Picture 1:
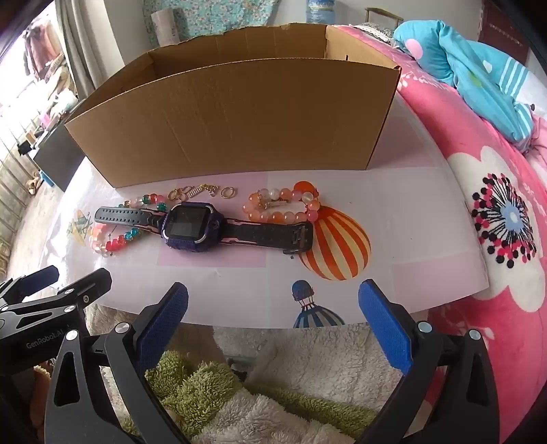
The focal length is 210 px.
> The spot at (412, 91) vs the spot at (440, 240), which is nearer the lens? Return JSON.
{"result": "spot at (440, 240)"}
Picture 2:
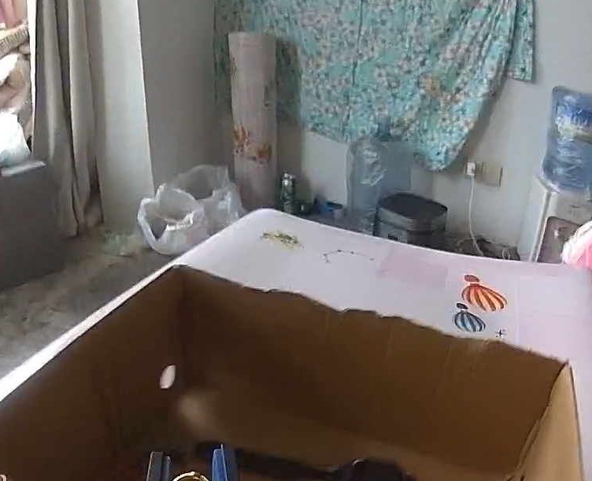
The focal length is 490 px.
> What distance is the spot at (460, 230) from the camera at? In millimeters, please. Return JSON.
{"result_mm": 2069}
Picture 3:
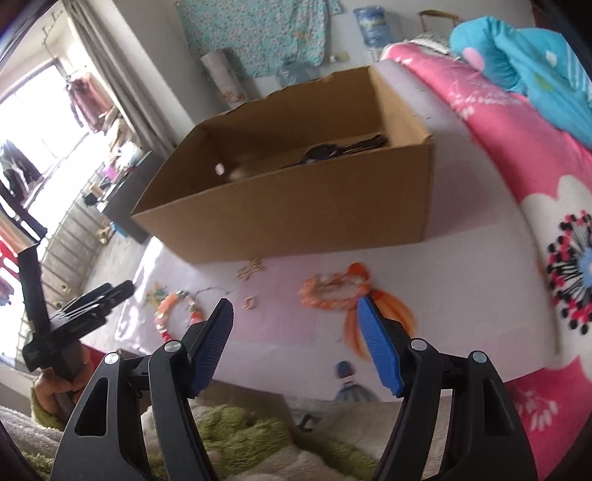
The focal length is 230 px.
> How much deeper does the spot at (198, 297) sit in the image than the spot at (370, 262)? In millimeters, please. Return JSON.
{"result_mm": 56}
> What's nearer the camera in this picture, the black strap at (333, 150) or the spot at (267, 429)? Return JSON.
{"result": "spot at (267, 429)"}
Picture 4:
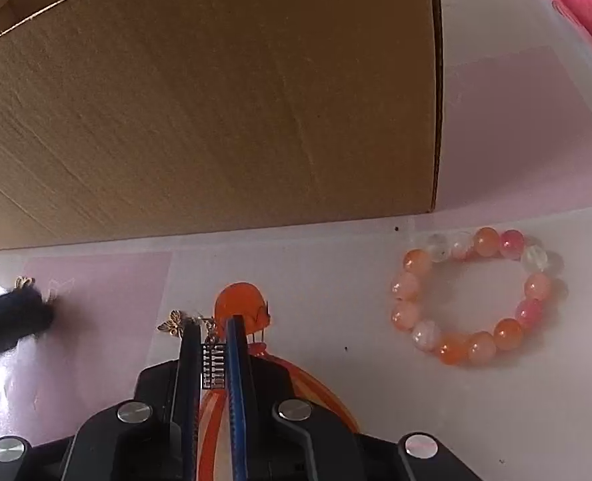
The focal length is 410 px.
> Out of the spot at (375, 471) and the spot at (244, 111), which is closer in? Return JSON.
{"result": "spot at (375, 471)"}
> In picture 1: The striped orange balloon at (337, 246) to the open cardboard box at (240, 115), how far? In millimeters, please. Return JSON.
{"result_mm": 130}
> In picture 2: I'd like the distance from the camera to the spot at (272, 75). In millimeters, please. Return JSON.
{"result_mm": 1981}
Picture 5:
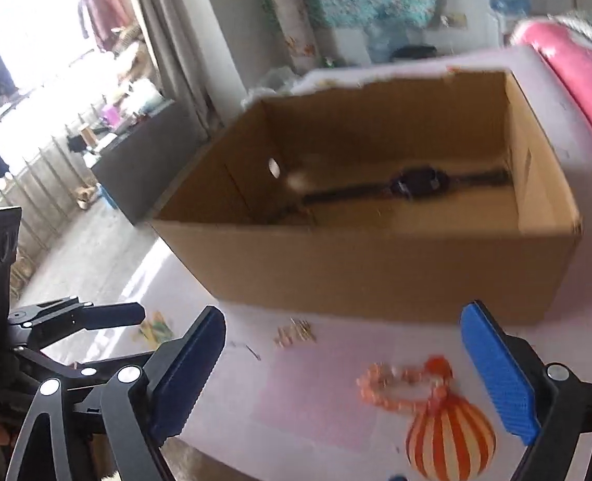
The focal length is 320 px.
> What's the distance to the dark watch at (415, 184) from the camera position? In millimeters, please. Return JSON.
{"result_mm": 311}
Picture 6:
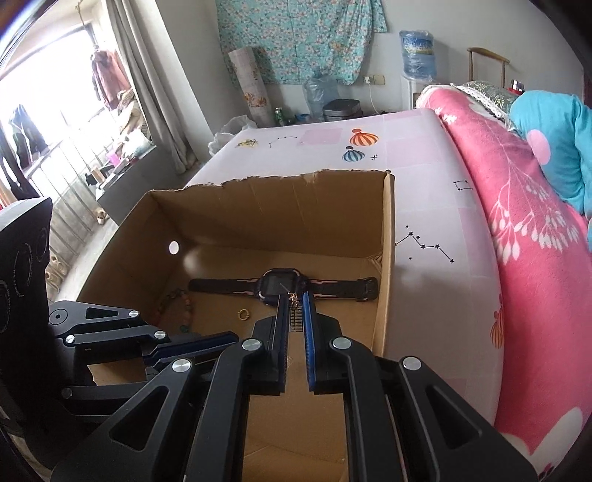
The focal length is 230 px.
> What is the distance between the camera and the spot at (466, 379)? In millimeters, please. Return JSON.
{"result_mm": 128}
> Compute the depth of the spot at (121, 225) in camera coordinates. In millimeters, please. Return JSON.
{"result_mm": 225}
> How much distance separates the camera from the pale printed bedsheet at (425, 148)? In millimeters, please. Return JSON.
{"result_mm": 324}
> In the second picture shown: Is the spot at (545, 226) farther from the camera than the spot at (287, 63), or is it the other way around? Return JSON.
{"result": "spot at (287, 63)"}
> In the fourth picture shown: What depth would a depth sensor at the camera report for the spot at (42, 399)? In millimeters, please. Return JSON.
{"result_mm": 141}
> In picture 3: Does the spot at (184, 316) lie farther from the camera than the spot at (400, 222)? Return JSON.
{"result": true}
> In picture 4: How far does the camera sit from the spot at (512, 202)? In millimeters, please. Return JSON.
{"result_mm": 143}
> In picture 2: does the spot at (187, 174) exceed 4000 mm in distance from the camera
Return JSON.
{"result": false}
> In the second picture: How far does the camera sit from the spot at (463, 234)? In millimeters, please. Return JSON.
{"result_mm": 2064}
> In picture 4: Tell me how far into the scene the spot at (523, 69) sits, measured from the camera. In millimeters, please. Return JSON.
{"result_mm": 172}
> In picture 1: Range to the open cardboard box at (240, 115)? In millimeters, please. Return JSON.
{"result_mm": 149}
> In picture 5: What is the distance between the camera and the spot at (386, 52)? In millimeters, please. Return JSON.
{"result_mm": 1593}
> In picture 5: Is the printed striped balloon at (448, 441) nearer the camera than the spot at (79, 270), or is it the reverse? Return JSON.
{"result": "printed striped balloon at (448, 441)"}
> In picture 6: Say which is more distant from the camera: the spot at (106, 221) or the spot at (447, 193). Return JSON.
{"result": "spot at (106, 221)"}
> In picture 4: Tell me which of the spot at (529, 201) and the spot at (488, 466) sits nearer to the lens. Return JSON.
{"result": "spot at (488, 466)"}
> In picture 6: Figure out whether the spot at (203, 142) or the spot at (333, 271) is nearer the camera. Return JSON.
{"result": "spot at (333, 271)"}
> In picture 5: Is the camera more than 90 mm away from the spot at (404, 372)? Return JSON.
{"result": true}
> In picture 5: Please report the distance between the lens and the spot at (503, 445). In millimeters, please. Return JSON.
{"result_mm": 142}
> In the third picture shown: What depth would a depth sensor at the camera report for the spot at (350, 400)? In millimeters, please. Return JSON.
{"result_mm": 144}
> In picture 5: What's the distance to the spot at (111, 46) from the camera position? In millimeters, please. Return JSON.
{"result_mm": 1683}
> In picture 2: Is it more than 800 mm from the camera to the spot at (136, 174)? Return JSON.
{"result": true}
